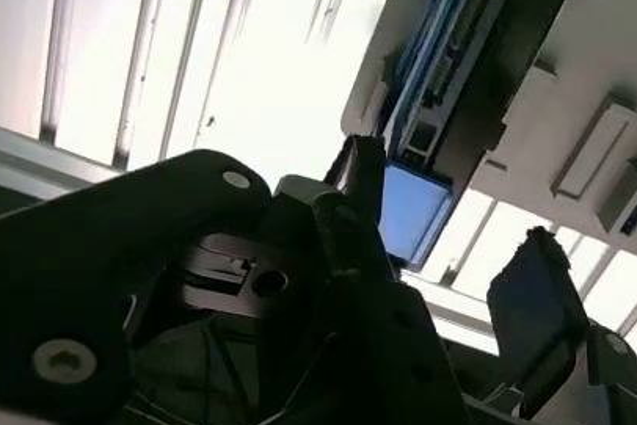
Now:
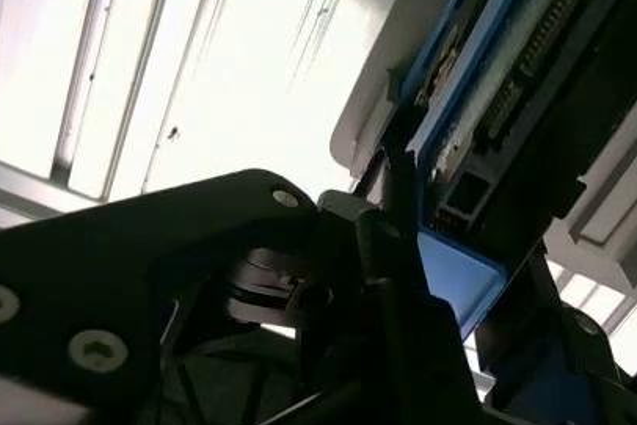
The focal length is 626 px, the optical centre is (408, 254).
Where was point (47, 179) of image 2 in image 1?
[110, 166]
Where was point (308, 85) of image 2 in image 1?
[319, 74]
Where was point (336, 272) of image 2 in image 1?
moved
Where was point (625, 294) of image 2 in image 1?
[606, 242]
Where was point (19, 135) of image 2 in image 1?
[85, 131]
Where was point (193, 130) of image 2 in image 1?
[227, 118]
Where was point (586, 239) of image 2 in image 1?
[563, 193]
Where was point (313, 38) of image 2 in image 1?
[322, 34]
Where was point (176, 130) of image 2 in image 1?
[213, 119]
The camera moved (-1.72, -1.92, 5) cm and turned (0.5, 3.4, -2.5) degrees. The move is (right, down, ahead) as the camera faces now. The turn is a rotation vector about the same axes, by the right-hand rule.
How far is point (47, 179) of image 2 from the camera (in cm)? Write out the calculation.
Match in image 1: (110, 166)
Lens distortion: small
Corrected for the turn = (110, 166) rotated by (-0.5, -3.4, 2.5) degrees = (68, 155)
Shift in y = 155 − 179 = -24 px
Pixels from centre = 155 − 254 = -99 px
Depth = (focal length × move down − pixels from centre × move ahead) ÷ shift = (626 × (-1.92) − (-99) × 5) ÷ (-24) = (-1201.92 − (-495)) ÷ (-24) = -706.92 ÷ (-24) = 29.5 cm
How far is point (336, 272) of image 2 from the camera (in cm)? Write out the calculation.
Match in image 1: it moved, so can't triangulate
Estimated depth ≈ 11.3 cm
